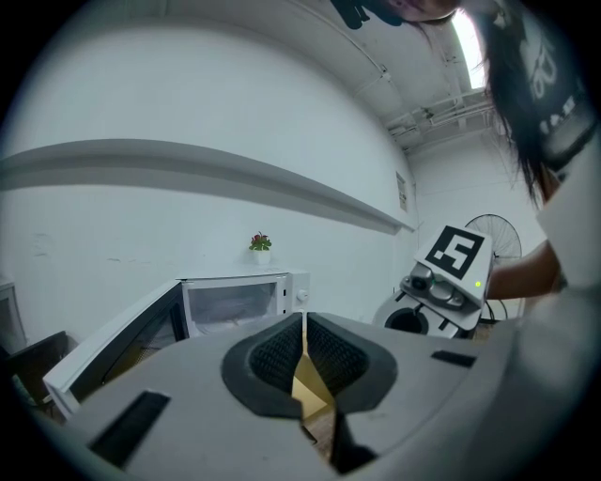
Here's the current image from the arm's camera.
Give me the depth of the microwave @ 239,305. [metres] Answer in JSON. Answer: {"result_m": 0.591}
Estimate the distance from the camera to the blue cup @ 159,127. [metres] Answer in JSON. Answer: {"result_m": null}
